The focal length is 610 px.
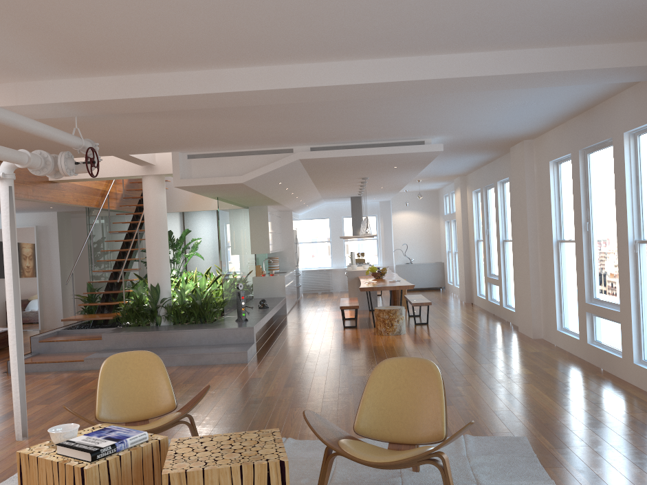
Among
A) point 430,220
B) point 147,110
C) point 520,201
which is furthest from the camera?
point 430,220

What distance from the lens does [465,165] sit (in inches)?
431

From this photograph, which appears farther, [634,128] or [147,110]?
[634,128]

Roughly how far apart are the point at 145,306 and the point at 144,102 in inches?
184

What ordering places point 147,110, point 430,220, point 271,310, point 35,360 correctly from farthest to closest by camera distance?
1. point 430,220
2. point 271,310
3. point 35,360
4. point 147,110

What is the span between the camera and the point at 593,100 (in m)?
5.94

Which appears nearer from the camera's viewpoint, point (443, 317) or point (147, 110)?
point (147, 110)

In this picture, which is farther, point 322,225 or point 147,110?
point 322,225

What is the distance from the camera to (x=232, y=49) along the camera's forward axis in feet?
13.5

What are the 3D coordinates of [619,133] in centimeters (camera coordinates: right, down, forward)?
(276, -101, 570)

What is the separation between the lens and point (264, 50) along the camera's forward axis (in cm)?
416

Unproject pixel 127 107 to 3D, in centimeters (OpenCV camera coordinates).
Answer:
(-156, -108, 486)

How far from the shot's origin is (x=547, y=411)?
4.97m

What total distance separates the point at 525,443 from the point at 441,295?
1074cm

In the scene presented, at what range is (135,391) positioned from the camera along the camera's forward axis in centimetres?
436

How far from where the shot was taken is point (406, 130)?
7074 millimetres

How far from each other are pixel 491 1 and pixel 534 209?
525 cm

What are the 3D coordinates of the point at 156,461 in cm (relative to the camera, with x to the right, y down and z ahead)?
(-84, 110, 305)

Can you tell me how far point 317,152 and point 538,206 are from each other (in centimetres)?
308

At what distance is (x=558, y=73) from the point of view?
14.8ft

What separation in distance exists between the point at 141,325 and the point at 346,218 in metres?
9.34

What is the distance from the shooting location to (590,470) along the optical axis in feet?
12.2

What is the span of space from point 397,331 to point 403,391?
5.59 metres
